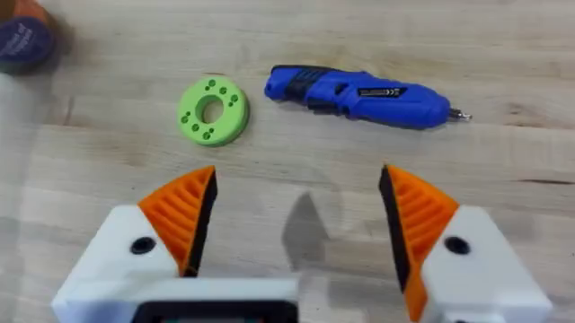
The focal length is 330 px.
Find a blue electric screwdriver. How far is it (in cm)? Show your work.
Position in the image: (358, 95)
Endpoints: (268, 80), (463, 112)
Apparent size = √((463 − 268)² + (112 − 80)²) = 198 px
Actual size ≈ 22.3 cm
Distance = focal length × actual size / apparent size = 330 × 22.3 / 198 = 37.2 cm
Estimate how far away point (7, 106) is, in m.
0.498
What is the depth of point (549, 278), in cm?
32.2
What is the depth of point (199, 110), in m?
0.420
